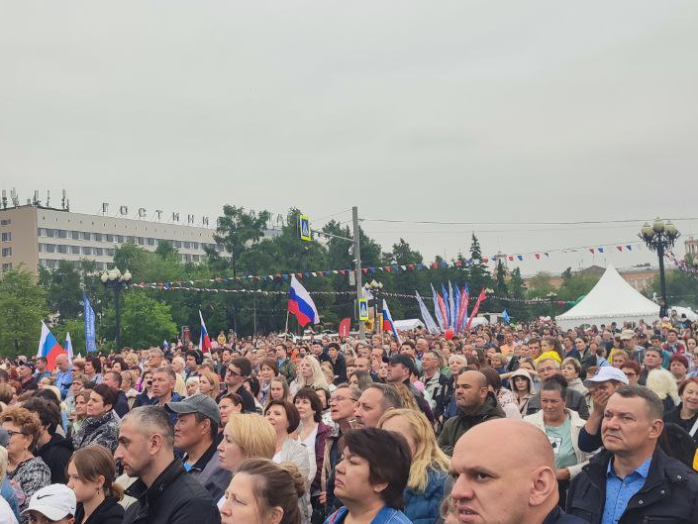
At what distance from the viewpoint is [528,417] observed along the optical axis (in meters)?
7.59

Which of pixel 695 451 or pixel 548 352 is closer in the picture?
pixel 695 451

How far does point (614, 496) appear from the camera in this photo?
4.65m

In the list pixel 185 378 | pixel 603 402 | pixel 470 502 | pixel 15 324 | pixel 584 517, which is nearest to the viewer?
pixel 470 502

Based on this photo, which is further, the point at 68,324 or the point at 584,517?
the point at 68,324

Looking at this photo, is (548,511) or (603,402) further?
(603,402)

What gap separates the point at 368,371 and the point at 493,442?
9.87m

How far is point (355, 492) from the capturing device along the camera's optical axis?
3.78 metres

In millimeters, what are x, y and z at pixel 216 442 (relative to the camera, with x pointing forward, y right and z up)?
(6081, -984, -1332)

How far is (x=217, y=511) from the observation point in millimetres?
4201

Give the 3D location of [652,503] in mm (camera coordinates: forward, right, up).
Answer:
(4378, 1509, -1212)

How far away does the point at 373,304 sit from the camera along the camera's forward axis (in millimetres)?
39069

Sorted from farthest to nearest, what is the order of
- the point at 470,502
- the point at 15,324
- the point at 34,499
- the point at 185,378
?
the point at 15,324 > the point at 185,378 > the point at 34,499 > the point at 470,502

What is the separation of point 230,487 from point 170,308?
203 ft

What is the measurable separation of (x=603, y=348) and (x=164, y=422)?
16.4 meters

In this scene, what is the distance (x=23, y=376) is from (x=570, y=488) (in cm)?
1325

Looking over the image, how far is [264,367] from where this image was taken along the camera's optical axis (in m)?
11.6

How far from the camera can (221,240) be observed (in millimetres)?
76385

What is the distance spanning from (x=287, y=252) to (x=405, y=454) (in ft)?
213

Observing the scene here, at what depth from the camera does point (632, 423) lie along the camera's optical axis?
179 inches

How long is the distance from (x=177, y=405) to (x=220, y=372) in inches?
539

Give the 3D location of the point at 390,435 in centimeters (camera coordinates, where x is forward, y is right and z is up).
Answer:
(402, 19, -83)

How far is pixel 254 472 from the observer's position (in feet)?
11.0
